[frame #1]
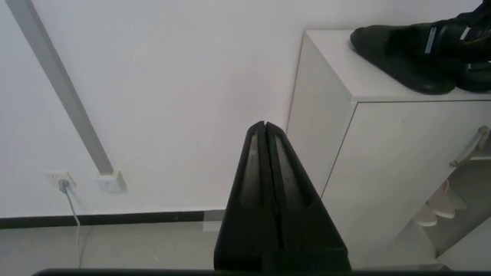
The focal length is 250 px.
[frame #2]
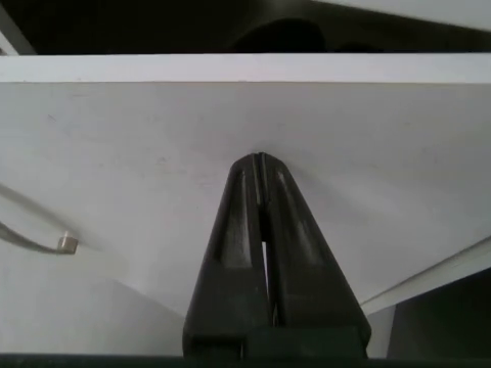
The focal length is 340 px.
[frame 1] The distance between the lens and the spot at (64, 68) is 0.640 m.
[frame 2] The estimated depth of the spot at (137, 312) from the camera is 0.893 m.
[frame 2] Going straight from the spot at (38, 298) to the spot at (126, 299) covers 0.268 m.
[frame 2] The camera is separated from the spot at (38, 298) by 0.935 m.
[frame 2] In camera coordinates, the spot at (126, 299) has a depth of 0.908 m.
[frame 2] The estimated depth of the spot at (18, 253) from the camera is 1.001 m.
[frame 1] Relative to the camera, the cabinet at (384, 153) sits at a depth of 0.448 m.
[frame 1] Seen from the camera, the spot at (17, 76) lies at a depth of 0.647 m.
